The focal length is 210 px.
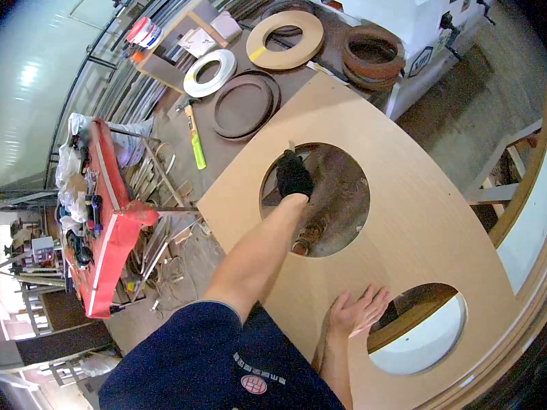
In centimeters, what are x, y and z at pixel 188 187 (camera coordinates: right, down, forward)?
(-68.1, -13.9, 158.9)

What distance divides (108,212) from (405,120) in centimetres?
166.2

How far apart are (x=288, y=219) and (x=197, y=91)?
618 millimetres

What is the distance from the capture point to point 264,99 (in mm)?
602

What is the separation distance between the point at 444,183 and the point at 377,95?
39.3 centimetres

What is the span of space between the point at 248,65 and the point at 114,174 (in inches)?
37.35

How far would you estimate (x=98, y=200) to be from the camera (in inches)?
33.22

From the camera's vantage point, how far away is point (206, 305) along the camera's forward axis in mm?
256

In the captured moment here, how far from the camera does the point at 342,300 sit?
447mm

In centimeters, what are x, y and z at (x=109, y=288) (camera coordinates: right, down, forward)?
(-127.1, 65.5, 117.7)

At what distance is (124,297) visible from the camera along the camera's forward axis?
5.359ft

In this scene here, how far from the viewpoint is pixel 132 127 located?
5.727 ft

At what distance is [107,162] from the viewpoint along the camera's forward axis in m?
0.965

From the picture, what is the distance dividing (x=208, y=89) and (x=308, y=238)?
100.3cm

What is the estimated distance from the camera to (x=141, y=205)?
95.1 centimetres

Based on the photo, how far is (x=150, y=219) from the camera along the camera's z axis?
1.050m

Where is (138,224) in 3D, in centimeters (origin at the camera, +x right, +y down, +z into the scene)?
(-75.5, 10.8, 100.5)
